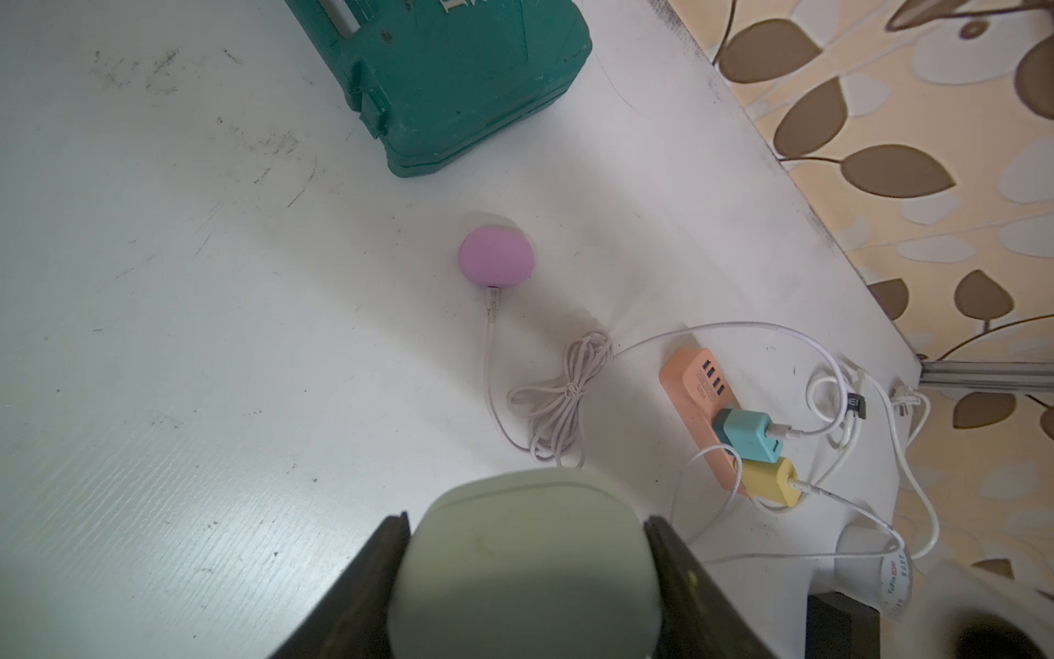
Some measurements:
Horizontally in the image, the yellow charger at (770, 482) is, relative to the pink oval case at (496, 255), to the right.
In terms of distance from the viewer, the pale green rounded case at (524, 571) is, compared with the orange power strip, closer.
the depth move for the pale green rounded case at (524, 571) to reach the blue charger at (746, 434), relative to the camera, is farther
Judged by distance to the camera, the pale green rounded case at (524, 571) versus the yellow charger at (770, 482) is closer.
The position of the pink oval case at (496, 255), relative to the pale green rounded case at (524, 571) in the camera's left/right, up/down and forward/back directions, is 2 cm left, 9 cm up and 21 cm forward.
